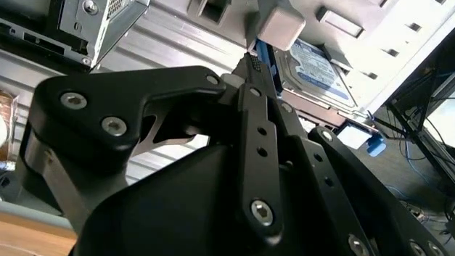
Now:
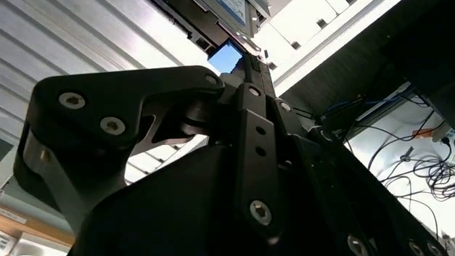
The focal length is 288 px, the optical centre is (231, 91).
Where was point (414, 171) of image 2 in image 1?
out of view
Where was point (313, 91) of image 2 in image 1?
hidden
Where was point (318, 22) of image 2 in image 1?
[390, 52]
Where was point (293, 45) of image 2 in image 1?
[370, 76]
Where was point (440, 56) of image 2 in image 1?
out of view
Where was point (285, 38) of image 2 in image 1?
[363, 73]
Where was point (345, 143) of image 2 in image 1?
[426, 121]
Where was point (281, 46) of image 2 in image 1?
[361, 79]
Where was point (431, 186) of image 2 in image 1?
out of view
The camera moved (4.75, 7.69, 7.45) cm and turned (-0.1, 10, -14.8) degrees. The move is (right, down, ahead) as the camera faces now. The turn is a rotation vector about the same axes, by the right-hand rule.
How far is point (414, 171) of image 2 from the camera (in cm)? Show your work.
Same point in image 1: out of view, so can't triangulate
Depth: about 144.3 cm
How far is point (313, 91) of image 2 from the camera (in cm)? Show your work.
Same point in image 1: hidden, so can't triangulate
Depth: about 135.1 cm
